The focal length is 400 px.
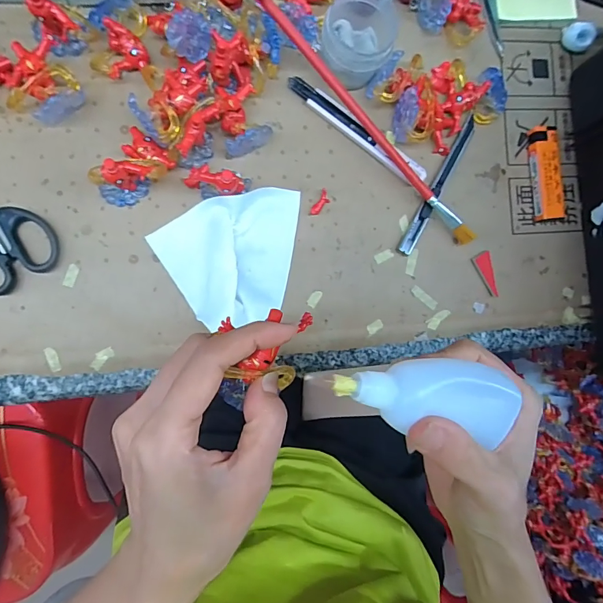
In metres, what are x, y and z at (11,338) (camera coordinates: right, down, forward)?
(-0.215, 0.028, 0.297)

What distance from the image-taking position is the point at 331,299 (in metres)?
0.325

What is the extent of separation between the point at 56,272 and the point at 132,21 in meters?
0.199

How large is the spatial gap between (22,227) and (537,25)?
0.464 metres

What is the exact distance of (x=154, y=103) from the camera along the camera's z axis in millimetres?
283

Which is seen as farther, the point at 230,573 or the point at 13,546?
the point at 13,546

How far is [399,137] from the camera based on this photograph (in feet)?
1.061

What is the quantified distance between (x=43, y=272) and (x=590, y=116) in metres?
0.447

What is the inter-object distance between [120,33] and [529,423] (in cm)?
37.0

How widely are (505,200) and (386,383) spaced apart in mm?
257

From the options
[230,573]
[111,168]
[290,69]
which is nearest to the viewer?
[111,168]

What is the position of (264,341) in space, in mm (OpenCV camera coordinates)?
(-17, 18, 181)

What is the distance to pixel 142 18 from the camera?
0.303m

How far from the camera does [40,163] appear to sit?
29.8 cm

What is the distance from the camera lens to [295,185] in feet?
1.061

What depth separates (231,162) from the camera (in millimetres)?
318

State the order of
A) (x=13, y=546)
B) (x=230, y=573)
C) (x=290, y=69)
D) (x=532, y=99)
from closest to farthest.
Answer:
(x=230, y=573) < (x=290, y=69) < (x=532, y=99) < (x=13, y=546)

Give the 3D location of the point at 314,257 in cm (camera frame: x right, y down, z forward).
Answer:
(1.1, -3.6, 32.4)

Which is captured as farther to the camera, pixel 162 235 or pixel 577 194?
pixel 577 194

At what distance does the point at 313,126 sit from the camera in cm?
32.6

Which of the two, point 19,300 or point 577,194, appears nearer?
point 19,300

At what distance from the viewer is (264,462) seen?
0.184 metres

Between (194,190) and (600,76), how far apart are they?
331mm
